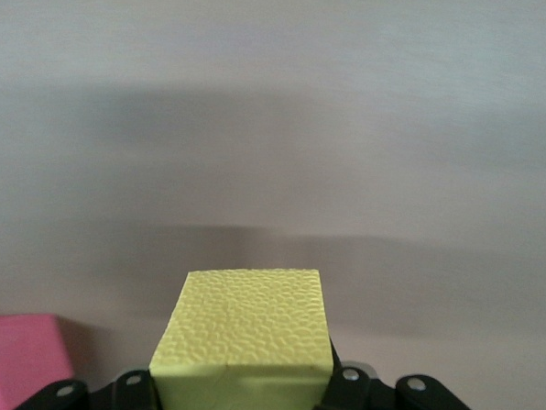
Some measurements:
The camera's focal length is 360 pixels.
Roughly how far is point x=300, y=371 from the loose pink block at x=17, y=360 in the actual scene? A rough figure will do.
They're about 23 centimetres apart.
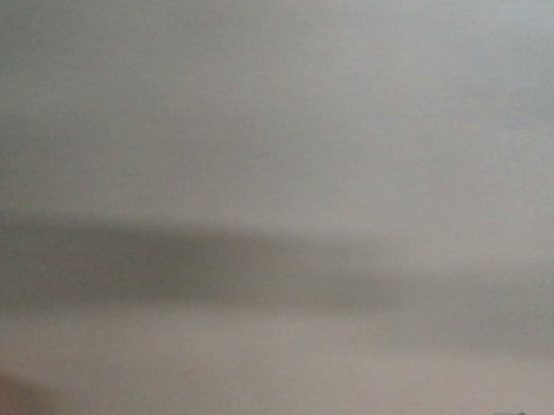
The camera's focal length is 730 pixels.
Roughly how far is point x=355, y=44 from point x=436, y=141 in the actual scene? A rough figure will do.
They're about 4 centimetres apart.
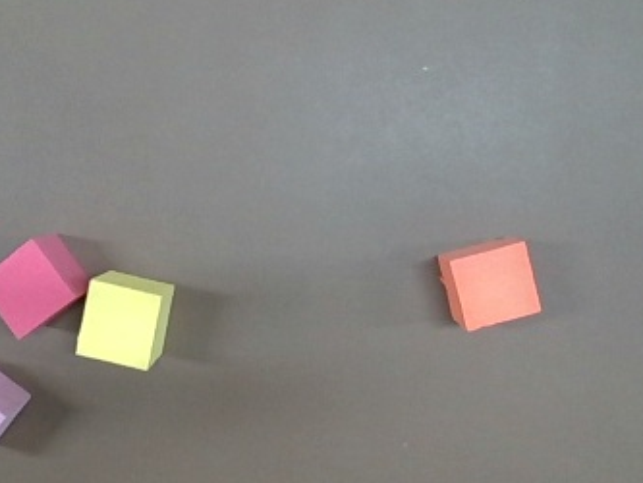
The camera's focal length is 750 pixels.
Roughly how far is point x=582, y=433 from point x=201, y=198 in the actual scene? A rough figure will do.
They're about 39 centimetres apart.
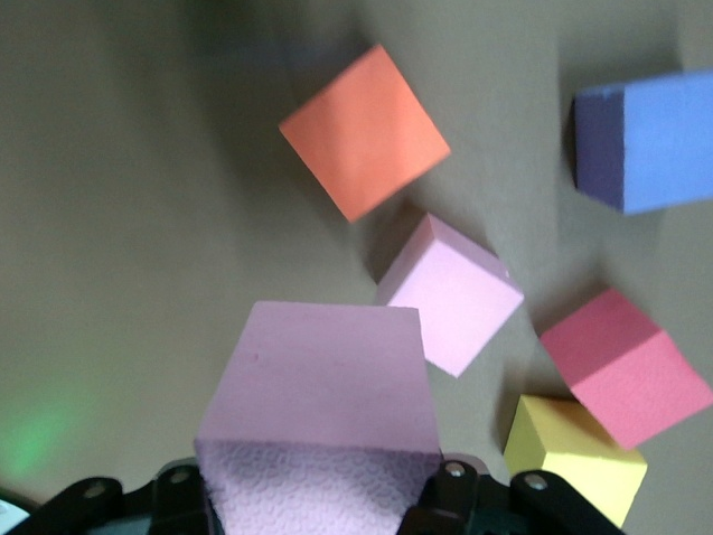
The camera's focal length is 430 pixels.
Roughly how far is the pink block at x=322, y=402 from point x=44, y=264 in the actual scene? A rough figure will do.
They're about 29 centimetres apart.
